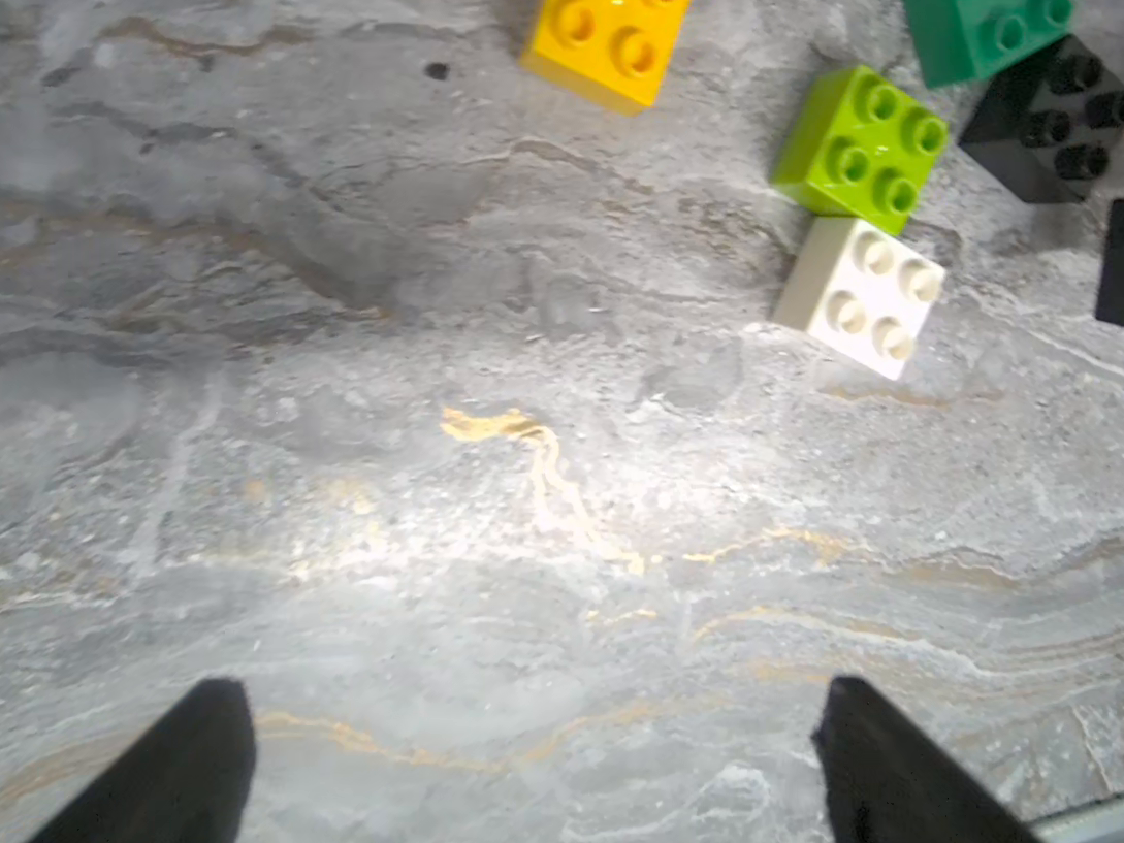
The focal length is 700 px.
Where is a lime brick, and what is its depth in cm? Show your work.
Position in the image: (864, 144)
Edge pixels: (798, 118), (924, 182)
Apparent span = √((924 − 798)² + (182 − 118)²) = 141 px
Physical span ≈ 3.6 cm
Depth = focal length × physical span ÷ apparent span = 700 × 3.6 ÷ 141 = 17.9 cm
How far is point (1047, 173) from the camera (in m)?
0.20
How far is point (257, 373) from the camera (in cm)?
17.4
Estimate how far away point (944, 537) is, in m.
0.23
